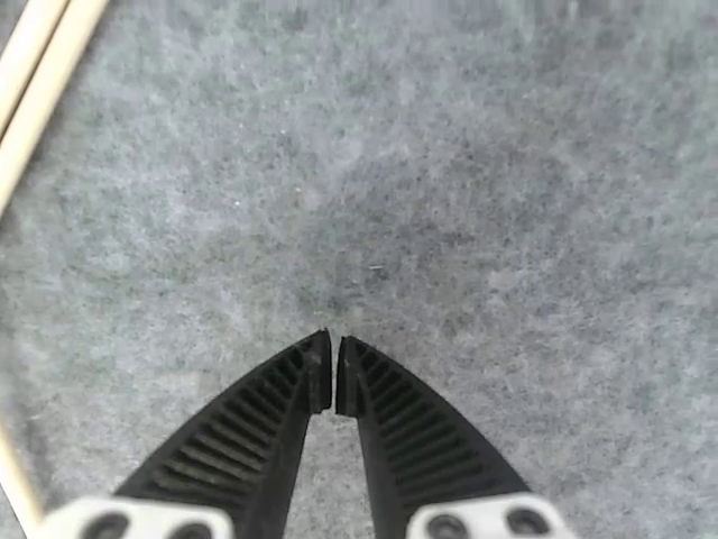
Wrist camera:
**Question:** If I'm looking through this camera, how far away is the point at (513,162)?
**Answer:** Roughly 123 millimeters

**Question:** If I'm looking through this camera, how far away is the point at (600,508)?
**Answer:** Roughly 149 millimeters

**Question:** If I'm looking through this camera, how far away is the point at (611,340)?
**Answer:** Roughly 136 millimeters

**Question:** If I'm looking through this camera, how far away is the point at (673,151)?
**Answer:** Roughly 124 millimeters

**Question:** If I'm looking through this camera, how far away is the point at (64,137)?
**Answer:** Roughly 118 millimeters

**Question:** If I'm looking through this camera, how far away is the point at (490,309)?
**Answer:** Roughly 132 millimeters

